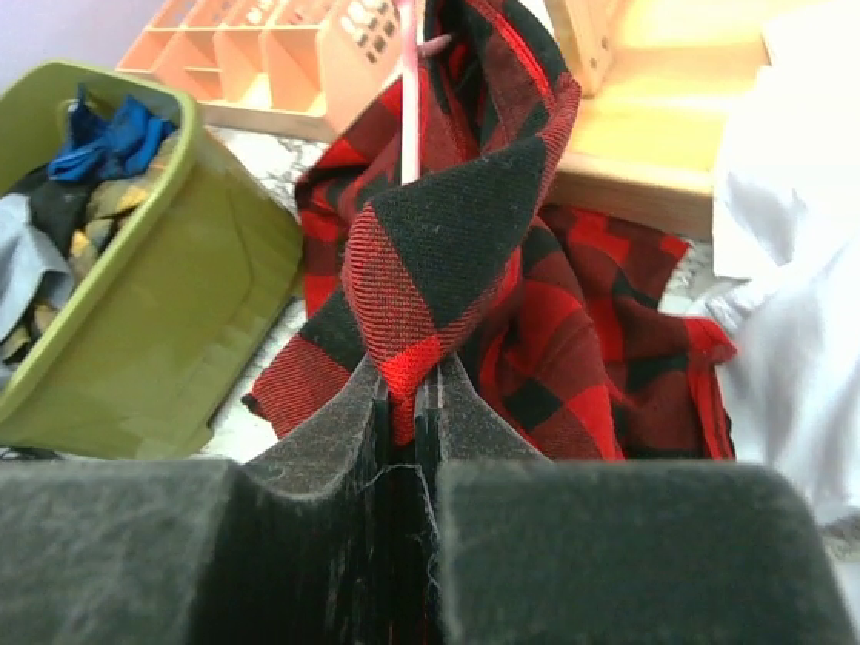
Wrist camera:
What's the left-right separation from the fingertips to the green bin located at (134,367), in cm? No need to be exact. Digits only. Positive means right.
-20
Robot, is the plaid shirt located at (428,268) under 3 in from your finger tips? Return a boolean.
True
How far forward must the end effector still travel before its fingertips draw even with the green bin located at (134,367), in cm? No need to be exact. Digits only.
13
